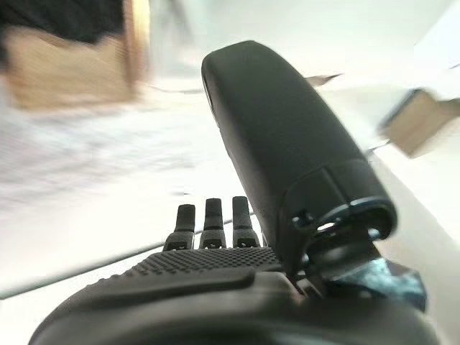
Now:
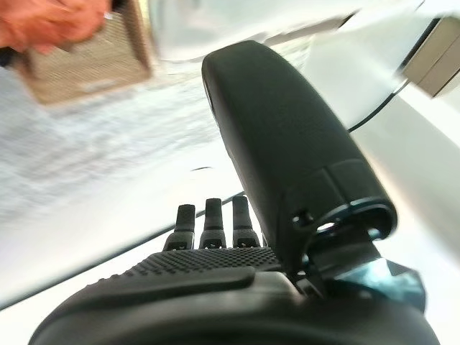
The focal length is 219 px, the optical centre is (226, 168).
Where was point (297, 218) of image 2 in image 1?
on the gripper
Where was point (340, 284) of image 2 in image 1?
on the gripper
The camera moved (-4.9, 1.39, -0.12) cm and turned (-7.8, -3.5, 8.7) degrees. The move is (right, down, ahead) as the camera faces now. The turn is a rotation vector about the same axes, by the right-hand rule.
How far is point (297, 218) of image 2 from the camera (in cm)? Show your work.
Match in image 1: it moves with the camera, so can't triangulate
Estimated depth ≈ 5.3 cm
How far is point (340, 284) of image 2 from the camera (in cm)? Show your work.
Match in image 1: it moves with the camera, so can't triangulate
Estimated depth ≈ 4.9 cm
